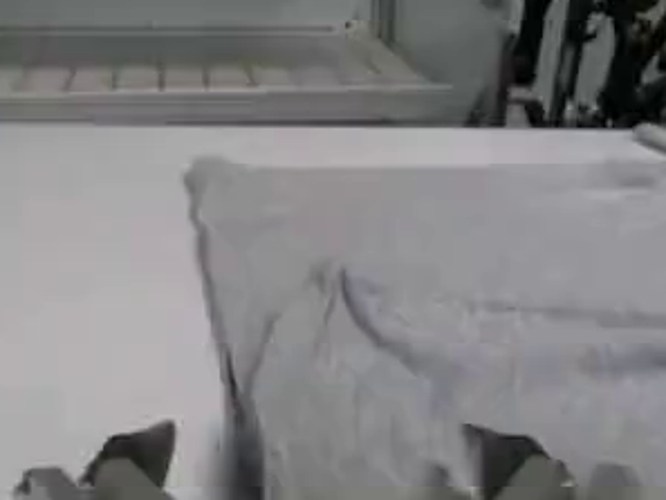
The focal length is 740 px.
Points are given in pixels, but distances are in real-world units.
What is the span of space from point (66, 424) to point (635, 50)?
3.100ft

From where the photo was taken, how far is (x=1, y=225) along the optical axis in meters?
0.39

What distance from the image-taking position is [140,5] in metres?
1.18

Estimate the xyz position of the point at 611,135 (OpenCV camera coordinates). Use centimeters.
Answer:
(21.8, -9.0, 60.4)

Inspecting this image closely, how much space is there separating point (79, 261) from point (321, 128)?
270 mm

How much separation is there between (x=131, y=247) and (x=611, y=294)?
236mm

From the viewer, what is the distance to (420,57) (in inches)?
42.30

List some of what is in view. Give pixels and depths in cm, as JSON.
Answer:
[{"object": "shirt", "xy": [566, 335], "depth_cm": 31.5}]

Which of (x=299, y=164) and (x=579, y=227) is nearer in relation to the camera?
(x=579, y=227)

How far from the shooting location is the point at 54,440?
0.794ft

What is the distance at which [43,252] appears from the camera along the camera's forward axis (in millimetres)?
365

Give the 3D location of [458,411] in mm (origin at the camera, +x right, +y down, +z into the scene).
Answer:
(44, 58, 268)

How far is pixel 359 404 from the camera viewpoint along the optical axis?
266 mm

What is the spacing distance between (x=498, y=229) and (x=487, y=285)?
0.07 metres

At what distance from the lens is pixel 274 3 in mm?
1232

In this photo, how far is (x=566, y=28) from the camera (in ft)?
3.60

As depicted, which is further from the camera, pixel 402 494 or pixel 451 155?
pixel 451 155

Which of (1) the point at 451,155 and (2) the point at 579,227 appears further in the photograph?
(1) the point at 451,155
